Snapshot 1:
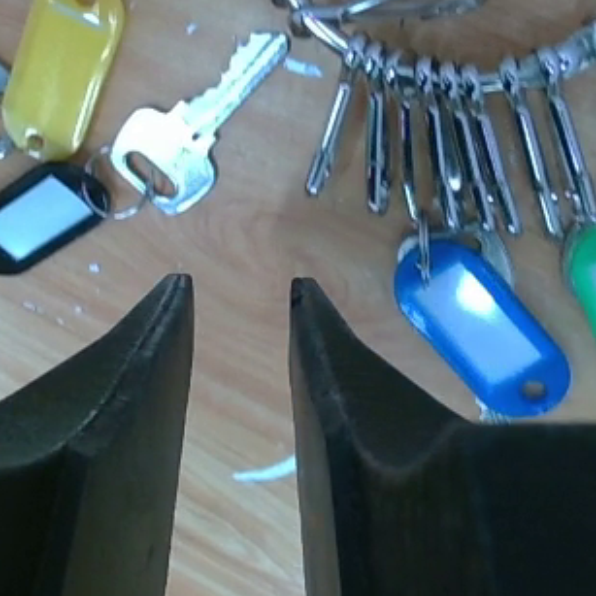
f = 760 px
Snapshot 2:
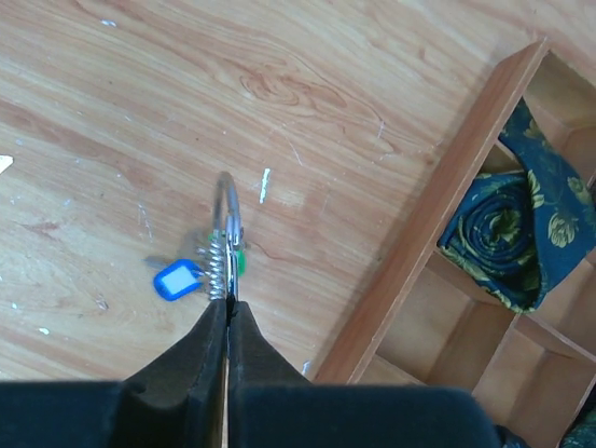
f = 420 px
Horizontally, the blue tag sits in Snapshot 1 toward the right.
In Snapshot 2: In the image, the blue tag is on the left.
